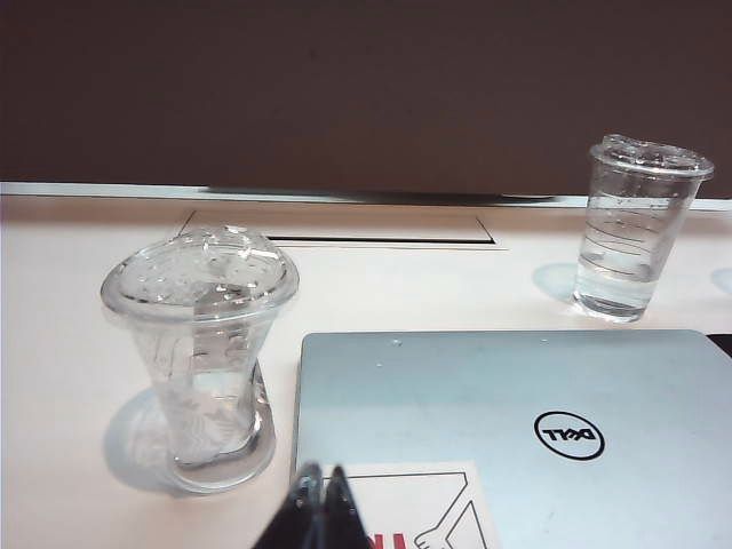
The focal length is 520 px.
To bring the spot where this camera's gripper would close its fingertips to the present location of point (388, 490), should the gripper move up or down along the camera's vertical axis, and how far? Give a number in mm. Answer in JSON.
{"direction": "down", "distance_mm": 74}

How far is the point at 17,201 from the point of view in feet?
2.21

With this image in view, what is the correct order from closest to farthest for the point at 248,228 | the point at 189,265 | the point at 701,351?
the point at 189,265 → the point at 701,351 → the point at 248,228

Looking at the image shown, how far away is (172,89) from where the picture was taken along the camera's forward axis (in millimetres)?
641

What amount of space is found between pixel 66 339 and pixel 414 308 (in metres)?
0.29

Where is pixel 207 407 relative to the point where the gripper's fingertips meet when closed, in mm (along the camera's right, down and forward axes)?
(-71, 25, 154)

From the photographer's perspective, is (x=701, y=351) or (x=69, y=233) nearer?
(x=701, y=351)

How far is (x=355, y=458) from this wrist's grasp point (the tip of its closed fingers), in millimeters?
205

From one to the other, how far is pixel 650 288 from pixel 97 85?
0.65 meters

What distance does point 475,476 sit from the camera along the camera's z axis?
28.3cm

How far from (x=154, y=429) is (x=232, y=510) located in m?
0.09

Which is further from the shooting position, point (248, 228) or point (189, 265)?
point (248, 228)

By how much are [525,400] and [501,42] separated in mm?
480

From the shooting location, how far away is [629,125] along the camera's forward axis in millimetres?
709

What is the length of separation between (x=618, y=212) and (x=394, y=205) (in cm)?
35.4

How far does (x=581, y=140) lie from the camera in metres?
0.71

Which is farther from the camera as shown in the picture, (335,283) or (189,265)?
(335,283)

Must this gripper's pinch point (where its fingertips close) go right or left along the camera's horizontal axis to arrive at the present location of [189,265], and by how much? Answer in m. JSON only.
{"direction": "left", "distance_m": 0.086}

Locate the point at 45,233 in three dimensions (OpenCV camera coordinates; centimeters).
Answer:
(-37.3, -4.8, 58.9)

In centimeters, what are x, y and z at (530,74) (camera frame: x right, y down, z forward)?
(19.7, -25.6, 66.5)

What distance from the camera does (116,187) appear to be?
698mm

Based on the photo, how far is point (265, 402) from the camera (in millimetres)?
343

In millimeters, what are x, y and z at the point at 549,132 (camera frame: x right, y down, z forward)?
(235, -195, 705)

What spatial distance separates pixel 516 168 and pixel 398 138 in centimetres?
17.3

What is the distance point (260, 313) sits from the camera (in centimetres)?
24.0

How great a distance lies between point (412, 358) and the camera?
37.5 cm

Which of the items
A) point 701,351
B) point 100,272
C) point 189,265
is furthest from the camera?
point 100,272
